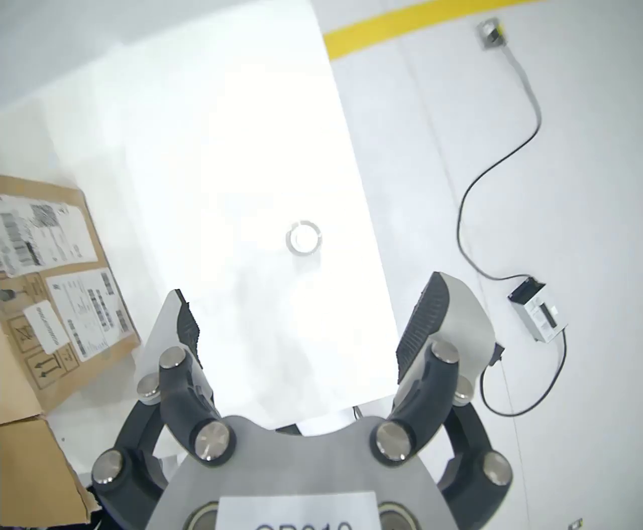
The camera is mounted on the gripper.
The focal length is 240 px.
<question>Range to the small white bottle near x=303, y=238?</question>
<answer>35 centimeters</answer>
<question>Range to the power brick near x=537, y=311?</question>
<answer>96 centimeters</answer>
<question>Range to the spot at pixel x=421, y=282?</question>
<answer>98 centimeters</answer>
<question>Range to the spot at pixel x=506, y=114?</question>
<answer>94 centimeters</answer>
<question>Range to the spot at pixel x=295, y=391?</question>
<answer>38 centimeters</answer>
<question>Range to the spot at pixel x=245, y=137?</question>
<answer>32 centimeters</answer>
